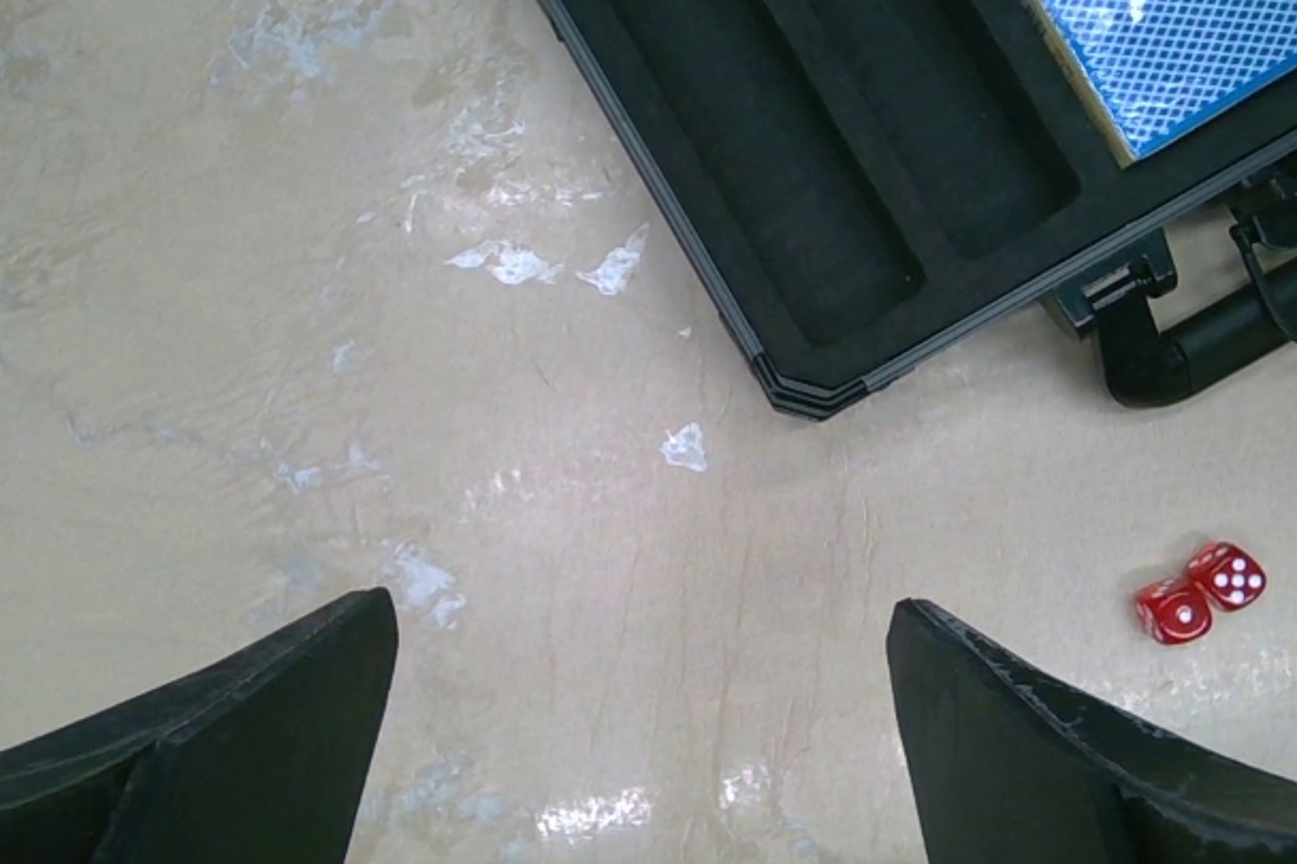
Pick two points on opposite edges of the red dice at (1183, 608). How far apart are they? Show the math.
Actual size ≈ 2.2 cm
Edge pixels: (1141, 622), (1206, 601)
Size in the image = √((1206 - 1141)² + (622 - 601)²) = 68 px
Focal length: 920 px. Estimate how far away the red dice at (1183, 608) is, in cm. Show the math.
Depth = focal length · actual size / size in the image = 920 · 2.2 / 68 = 29.8 cm
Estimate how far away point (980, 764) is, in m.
0.10
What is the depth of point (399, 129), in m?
0.34
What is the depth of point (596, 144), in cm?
33.5
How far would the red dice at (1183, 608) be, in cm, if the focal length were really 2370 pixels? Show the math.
Depth = focal length · actual size / size in the image = 2370 · 2.2 / 68 = 76.7 cm
